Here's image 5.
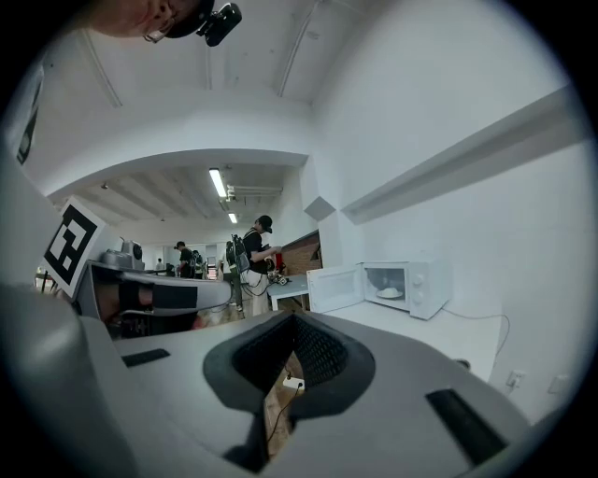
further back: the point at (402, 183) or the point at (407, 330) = The point at (402, 183)
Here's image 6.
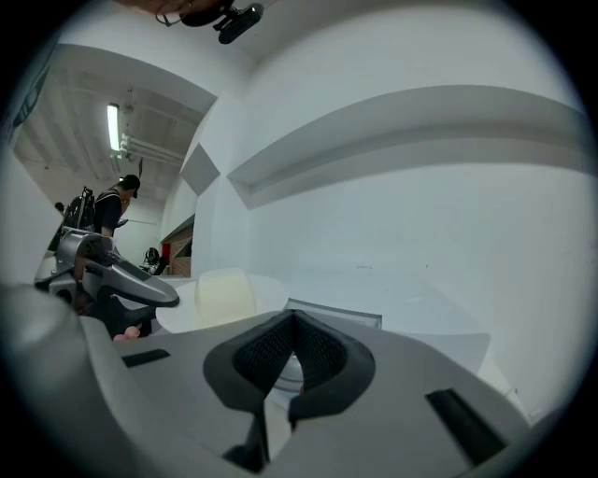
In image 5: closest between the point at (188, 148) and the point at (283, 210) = The point at (188, 148)
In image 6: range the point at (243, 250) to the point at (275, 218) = 26.4cm
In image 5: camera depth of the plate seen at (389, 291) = 69.3cm
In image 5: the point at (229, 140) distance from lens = 113.8cm
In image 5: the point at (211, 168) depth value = 231.3cm
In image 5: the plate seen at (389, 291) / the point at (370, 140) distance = 99.3cm
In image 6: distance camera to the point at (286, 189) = 60.0cm
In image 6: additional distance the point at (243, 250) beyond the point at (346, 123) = 36.5cm
